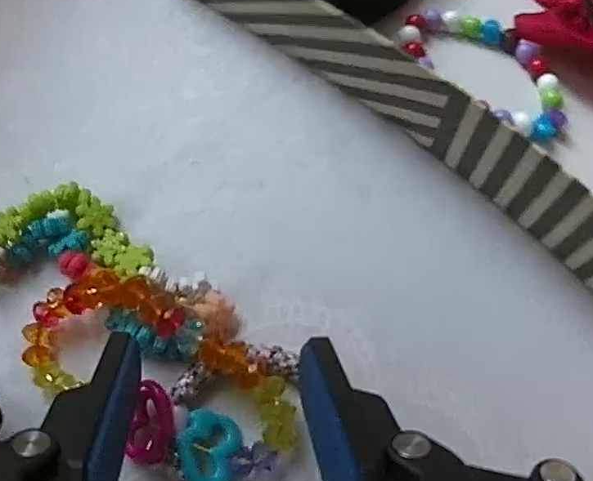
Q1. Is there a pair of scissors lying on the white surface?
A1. No, there are no scissors.

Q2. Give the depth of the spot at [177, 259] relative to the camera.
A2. 0.152 m

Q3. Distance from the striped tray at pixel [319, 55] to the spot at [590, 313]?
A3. 0.132 m

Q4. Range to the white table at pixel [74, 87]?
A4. 0.182 m

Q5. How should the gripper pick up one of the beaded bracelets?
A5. Pinch it gently and lift slowly so it doesn't snag or snap.

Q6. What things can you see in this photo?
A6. Colorful beaded bracelets, a striped edge or border, a bit of red material, a dark object at the top and two gripper fingers on a white surface.

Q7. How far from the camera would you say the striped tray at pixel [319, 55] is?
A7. 0.174 m

